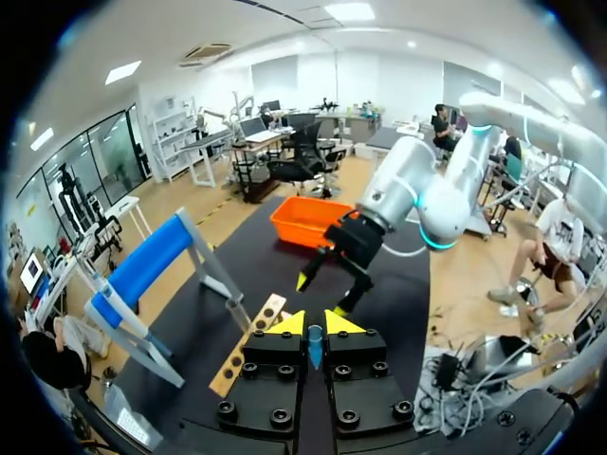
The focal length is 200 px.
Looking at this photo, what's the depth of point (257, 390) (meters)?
About 0.057 meters.
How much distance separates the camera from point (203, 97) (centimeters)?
About 352.8 centimeters.
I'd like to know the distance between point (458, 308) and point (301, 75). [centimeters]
About 584.3 centimeters.
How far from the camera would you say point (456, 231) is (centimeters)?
About 28.9 centimeters.
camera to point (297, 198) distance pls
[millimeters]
About 705 millimeters.
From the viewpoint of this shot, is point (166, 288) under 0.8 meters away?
No.
